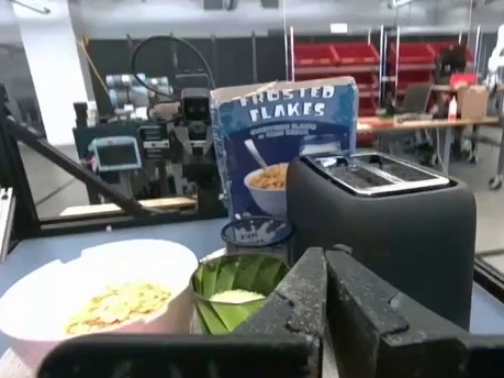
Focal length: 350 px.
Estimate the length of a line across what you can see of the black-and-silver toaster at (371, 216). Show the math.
Actual size ≈ 22.8 cm
Edge pixels: (286, 180), (473, 260)
Size in the image = √((473 − 286)² + (260 − 180)²) = 203 px
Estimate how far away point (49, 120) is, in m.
4.75
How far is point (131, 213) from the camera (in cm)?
71.8
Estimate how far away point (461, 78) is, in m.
3.65
